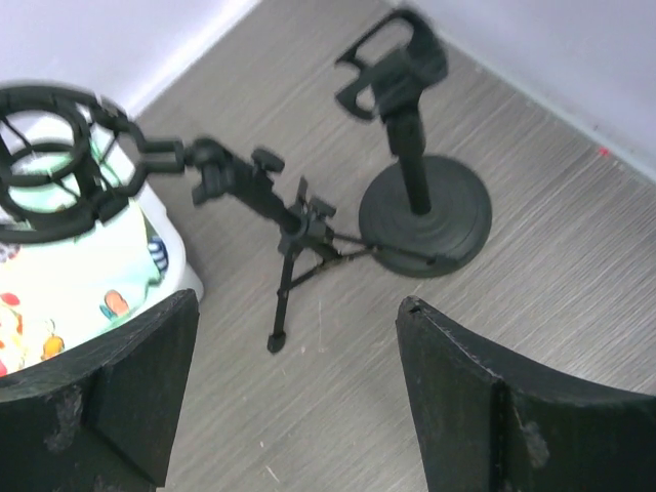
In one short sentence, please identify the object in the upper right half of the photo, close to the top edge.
It is a black stand with a round base and a curved, open holder at the top.
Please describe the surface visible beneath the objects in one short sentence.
The objects are on a grey surface with a wood-grain appearance.
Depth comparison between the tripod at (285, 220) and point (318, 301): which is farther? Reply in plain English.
Point (318, 301), I'd say.
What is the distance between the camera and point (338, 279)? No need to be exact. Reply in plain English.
I'd say 0.40 metres.
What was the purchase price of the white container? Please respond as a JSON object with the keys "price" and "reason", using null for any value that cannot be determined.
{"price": null, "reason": "The purchase price cannot be determined from the photo."}
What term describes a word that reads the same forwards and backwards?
A palindrome.
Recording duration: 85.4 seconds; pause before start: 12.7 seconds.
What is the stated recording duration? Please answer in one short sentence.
The stated recording duration is 85.4 seconds.
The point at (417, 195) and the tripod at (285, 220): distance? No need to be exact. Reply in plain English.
~0.11 metres
